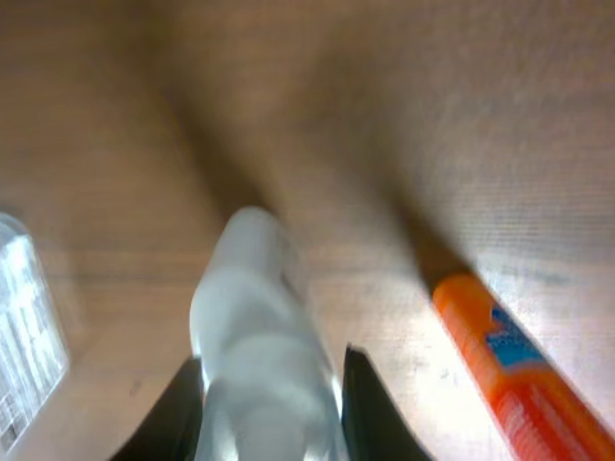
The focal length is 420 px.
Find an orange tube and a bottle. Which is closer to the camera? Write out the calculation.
Orange tube: pixel (552, 429), depth ~ 12.8 cm
Bottle: pixel (270, 420), depth ~ 7.3 cm
Depths: 7.3 < 12.8
Answer: bottle
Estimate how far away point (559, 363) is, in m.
0.222
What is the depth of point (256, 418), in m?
0.074
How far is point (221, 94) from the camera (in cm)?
19.2
